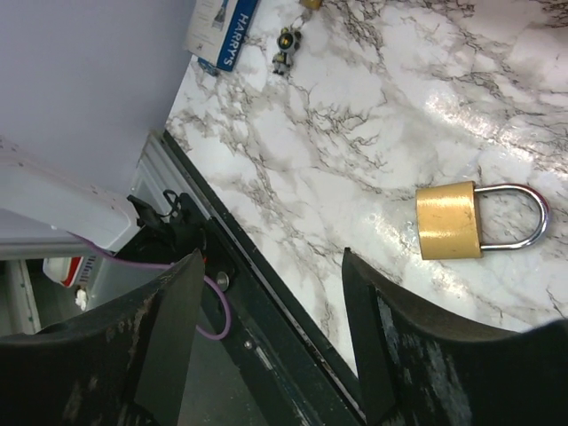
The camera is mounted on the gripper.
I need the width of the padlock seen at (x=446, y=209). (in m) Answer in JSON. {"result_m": 0.053}
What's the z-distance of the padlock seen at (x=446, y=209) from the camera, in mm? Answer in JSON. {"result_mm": 305}
